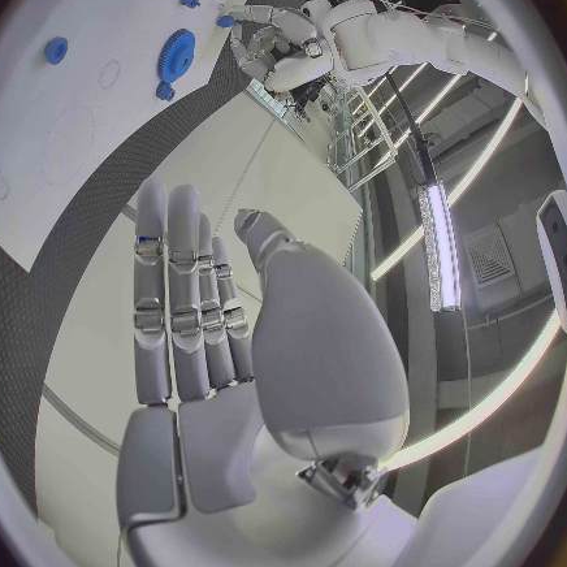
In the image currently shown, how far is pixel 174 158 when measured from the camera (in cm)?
89.7

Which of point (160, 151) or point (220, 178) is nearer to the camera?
point (160, 151)

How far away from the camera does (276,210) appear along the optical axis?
3.912 feet

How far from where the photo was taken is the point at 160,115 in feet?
0.627

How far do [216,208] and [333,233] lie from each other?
90.8cm

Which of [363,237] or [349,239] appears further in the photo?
[363,237]

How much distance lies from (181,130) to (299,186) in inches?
39.81

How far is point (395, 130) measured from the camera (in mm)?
2525

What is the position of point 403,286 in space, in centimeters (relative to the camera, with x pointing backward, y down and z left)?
(-221.5, 4.7, -173.5)

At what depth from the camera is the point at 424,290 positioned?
1948mm

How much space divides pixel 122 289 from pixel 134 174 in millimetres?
954

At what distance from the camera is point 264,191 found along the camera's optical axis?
114.9 centimetres

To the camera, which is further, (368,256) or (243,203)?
(368,256)

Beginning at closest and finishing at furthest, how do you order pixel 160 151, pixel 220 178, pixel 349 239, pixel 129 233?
1. pixel 160 151
2. pixel 129 233
3. pixel 220 178
4. pixel 349 239

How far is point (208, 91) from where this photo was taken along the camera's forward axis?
293mm

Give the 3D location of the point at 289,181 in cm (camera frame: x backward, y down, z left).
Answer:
(-118.1, -58.6, -4.8)

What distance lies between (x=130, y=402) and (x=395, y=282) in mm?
3220

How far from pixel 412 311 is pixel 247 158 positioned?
2429 mm

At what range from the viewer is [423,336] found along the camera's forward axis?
1.829 meters

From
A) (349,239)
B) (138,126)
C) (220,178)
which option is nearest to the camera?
(138,126)

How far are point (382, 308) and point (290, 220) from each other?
75.71 inches

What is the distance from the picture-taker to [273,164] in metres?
1.128

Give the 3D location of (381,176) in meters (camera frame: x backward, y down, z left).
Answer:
(-2.756, -1.564, -1.846)
